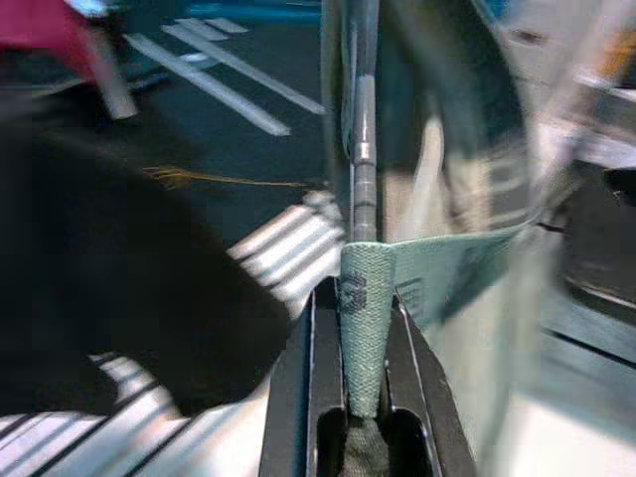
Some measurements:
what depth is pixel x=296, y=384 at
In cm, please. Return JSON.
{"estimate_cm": 7}
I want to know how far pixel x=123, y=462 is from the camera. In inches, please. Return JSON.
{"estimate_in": 28}
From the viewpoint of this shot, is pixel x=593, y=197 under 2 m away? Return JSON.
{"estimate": true}
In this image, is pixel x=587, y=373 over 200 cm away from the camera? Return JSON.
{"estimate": false}
